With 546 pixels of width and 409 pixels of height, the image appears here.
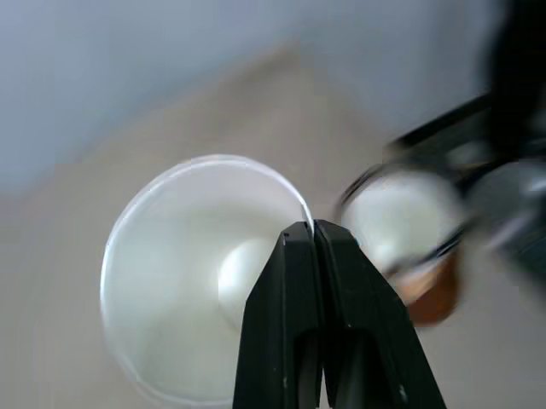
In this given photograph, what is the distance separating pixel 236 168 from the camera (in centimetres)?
11.1

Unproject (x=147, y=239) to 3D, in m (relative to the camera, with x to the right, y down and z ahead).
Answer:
(-0.045, 0.012, 0.121)

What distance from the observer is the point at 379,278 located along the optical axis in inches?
2.64

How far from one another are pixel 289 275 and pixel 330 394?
0.03 m

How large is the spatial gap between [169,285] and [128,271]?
1.8 cm

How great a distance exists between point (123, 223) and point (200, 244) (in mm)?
35

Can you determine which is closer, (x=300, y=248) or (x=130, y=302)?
(x=300, y=248)

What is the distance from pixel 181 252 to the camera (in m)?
0.14

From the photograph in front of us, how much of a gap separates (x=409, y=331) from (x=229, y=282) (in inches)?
4.26

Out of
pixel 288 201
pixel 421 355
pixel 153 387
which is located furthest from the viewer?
pixel 288 201

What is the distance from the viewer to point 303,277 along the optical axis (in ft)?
0.22

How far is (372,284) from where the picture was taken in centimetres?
6.6

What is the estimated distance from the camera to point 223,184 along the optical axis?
11.6cm

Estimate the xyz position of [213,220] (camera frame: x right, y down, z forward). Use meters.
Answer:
(-0.023, 0.006, 0.133)

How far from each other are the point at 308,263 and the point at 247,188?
0.05m

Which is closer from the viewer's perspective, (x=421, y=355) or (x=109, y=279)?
(x=421, y=355)

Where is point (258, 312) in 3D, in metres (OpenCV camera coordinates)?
(-0.003, 0.020, 0.063)

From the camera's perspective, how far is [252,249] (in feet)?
0.52

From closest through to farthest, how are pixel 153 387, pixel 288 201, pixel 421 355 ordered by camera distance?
pixel 421 355
pixel 153 387
pixel 288 201

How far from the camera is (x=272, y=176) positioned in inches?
4.40

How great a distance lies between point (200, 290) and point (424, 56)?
972mm

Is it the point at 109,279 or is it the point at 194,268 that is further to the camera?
the point at 194,268

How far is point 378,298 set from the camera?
0.06 m
